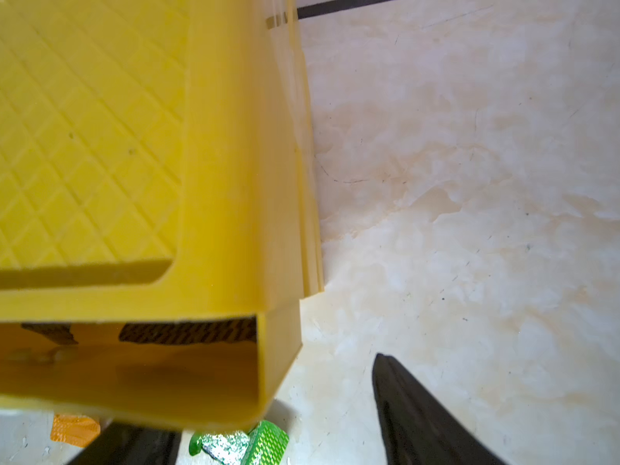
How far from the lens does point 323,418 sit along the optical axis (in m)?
0.24

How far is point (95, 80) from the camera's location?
2.81 inches

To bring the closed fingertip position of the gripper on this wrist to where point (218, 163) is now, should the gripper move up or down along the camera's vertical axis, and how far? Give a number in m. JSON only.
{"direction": "up", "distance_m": 0.061}

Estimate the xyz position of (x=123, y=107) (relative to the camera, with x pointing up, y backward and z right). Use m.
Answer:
(0.033, -0.067, -0.053)

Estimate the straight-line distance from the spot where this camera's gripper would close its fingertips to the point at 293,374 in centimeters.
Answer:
17.5

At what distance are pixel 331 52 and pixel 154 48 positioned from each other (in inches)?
11.88

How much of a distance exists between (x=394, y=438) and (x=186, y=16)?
0.13 metres

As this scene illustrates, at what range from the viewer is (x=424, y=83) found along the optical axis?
295mm

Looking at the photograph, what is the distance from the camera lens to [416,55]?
303 millimetres

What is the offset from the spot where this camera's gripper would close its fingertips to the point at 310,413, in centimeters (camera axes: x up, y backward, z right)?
(-10.7, -14.9, 1.0)

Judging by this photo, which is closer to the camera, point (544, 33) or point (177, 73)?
point (177, 73)

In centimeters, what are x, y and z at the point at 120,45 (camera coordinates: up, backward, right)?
(5.4, -7.2, -5.9)

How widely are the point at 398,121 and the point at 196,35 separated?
0.27 m

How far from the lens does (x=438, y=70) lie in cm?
29.6

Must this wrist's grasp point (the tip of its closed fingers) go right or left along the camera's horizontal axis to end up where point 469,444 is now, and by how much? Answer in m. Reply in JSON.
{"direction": "right", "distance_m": 0.047}

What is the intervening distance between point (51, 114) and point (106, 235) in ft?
0.16

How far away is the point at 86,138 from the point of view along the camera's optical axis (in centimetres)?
6.7

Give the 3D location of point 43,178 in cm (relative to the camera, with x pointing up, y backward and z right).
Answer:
(1.4, -6.6, -7.7)

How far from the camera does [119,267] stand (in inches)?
2.17

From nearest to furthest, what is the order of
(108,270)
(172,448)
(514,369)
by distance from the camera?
1. (108,270)
2. (172,448)
3. (514,369)

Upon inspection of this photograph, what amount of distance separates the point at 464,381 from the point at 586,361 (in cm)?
8.9

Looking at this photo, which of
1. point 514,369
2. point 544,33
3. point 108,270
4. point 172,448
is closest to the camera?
point 108,270

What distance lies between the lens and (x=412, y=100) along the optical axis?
29.3 cm

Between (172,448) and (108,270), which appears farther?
(172,448)

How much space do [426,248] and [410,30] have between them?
23.7cm

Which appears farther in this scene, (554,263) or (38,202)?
(554,263)

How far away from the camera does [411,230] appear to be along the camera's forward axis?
267 millimetres
